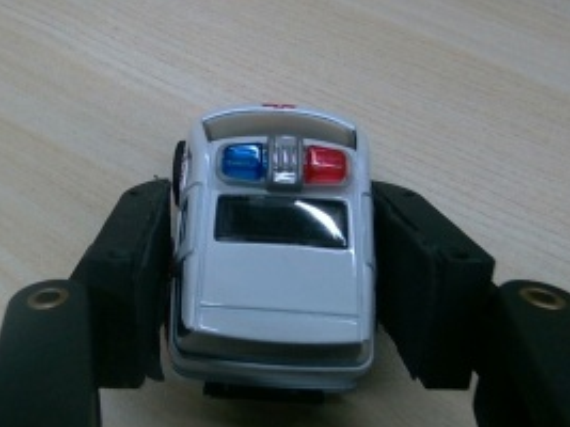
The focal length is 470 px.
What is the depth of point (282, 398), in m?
0.081
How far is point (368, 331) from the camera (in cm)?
7.0
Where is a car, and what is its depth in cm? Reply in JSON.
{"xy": [270, 329], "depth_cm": 7.0}
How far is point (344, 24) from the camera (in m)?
0.141
